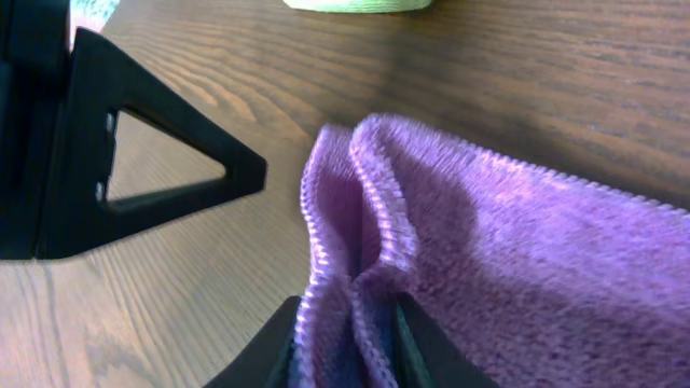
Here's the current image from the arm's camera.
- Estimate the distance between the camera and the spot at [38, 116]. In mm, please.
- 87 millimetres.
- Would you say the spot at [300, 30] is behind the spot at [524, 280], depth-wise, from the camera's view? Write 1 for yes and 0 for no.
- 1
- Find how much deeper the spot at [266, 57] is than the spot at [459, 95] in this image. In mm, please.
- 109 millimetres.
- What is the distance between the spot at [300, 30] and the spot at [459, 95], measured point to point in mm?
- 158 millimetres.
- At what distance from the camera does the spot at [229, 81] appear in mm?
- 311 millimetres.
